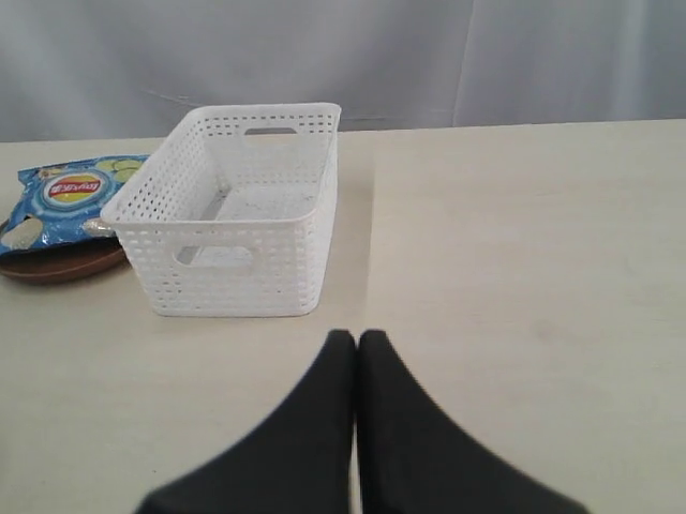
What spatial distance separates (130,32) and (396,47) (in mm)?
489

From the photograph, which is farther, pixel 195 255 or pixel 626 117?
pixel 626 117

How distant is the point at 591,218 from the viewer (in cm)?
47.7

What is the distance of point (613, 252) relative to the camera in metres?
0.435

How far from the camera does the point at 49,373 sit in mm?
361

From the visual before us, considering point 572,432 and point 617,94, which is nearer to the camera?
point 572,432

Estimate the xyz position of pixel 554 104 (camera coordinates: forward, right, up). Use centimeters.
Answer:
(102.6, 40.9, 25.3)

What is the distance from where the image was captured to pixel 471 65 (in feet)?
3.261

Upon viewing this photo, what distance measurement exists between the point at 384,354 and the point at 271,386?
10.01 inches

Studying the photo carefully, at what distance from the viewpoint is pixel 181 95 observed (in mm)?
1042

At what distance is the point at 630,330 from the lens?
36.2 cm

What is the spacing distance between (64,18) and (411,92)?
0.648m

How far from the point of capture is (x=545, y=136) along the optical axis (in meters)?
0.630

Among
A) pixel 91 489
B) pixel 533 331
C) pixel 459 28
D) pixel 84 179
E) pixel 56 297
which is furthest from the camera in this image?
pixel 459 28

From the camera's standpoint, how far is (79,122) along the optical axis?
1.074 metres

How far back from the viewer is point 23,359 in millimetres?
374

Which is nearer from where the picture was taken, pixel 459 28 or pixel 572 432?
pixel 572 432

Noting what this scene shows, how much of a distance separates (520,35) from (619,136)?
1.384 feet

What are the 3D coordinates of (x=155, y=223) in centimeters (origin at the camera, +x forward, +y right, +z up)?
(34.0, -12.0, 0.8)

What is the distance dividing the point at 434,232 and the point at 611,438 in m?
0.222

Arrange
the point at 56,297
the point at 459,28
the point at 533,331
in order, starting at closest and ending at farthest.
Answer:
1. the point at 533,331
2. the point at 56,297
3. the point at 459,28

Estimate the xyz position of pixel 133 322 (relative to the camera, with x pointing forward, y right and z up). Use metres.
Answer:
(0.399, -0.157, -0.065)

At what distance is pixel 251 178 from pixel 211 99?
55.6cm
